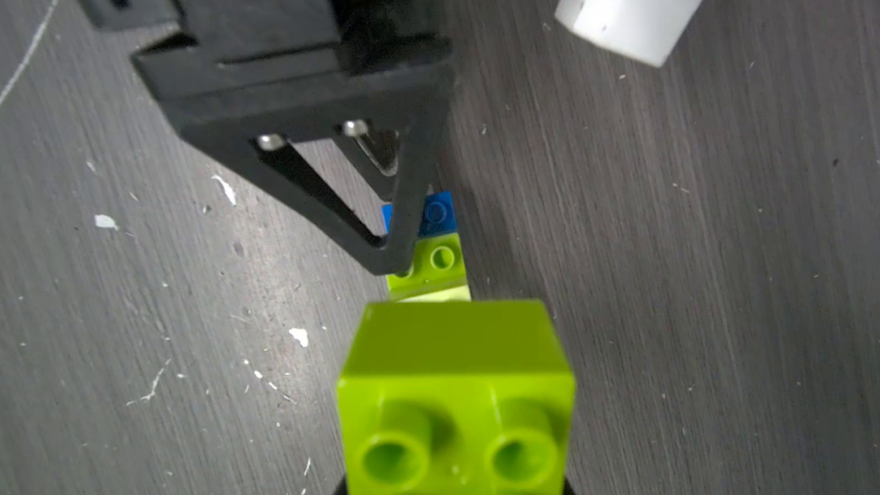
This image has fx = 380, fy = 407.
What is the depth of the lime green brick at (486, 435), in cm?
5.9
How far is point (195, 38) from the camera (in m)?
0.08
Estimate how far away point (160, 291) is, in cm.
18.8
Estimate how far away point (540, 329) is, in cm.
6.7
